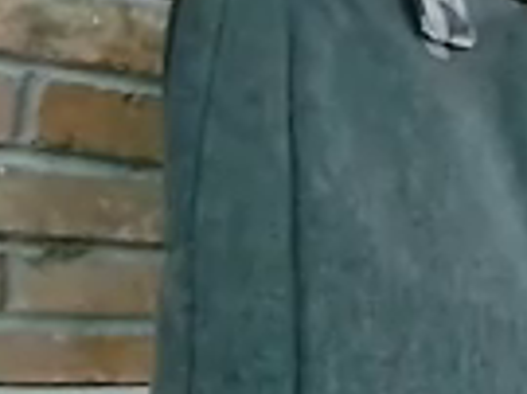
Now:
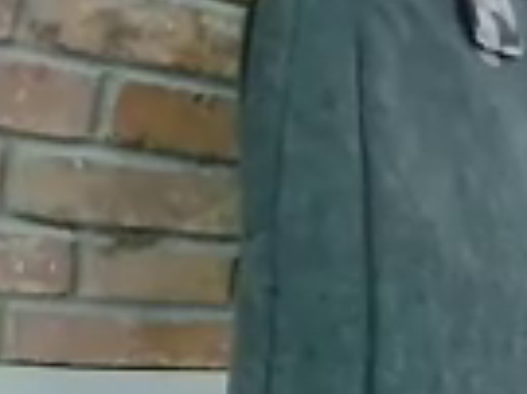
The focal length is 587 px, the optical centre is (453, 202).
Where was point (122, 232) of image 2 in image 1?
[51, 241]
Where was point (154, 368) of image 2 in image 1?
[91, 385]
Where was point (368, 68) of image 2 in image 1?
[301, 62]
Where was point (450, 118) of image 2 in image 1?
[390, 115]
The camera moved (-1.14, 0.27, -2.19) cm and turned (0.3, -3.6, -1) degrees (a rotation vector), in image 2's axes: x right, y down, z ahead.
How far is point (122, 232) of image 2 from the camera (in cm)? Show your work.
Match in image 1: (51, 241)
Lens distortion: too large to triangulate
Estimated depth ≈ 39.5 cm
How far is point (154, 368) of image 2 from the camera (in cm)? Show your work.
Match in image 1: (91, 385)
Lens distortion: too large to triangulate
Estimated depth ≈ 43.2 cm
